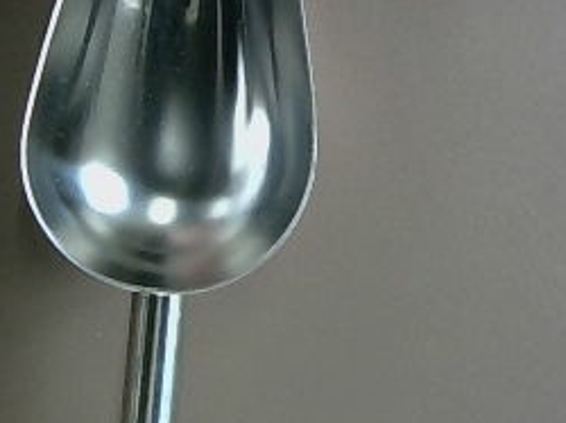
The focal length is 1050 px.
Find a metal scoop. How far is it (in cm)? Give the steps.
Pixel: (168, 107)
Edge pixels: (26, 192), (273, 252)
Size in the image = sqrt((273 - 26)^2 + (252 - 192)^2) = 254 px
Actual size: about 8.3 cm
Distance = focal length * actual size / size in the image = 1050 * 8.3 / 254 = 34.3 cm
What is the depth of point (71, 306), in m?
0.390
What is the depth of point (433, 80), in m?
0.404
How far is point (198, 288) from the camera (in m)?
0.345
